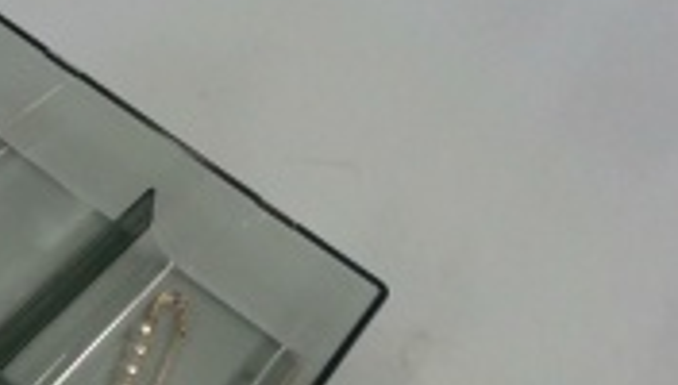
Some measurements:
**Question:** Work out whether pixel [44, 175] or pixel [209, 175] is the more distant one. Answer in a sentence.
**Answer:** Pixel [44, 175] is the more distant one.

**Question:** What's the depth to the small gold brooch @ [144, 359]? Give it in mm. Answer in a sentence.
**Answer:** I'd say 201 millimeters.

**Question:** Quick check: how far is the small gold brooch @ [144, 359] from pixel [290, 263]? Give it in mm. Answer in a sentence.
**Answer:** I'd say 44 millimeters.

**Question:** the camera and pixel [495, 252] more than 300 millimeters apart? (yes/no)
**Answer:** No

